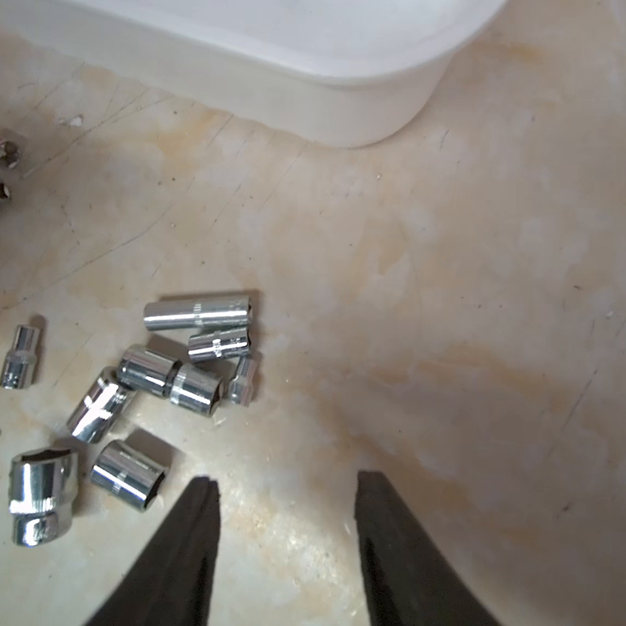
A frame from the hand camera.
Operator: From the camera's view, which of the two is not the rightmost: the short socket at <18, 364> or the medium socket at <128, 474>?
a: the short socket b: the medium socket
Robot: a
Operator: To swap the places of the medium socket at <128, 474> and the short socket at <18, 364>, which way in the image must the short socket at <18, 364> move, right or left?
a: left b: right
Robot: b
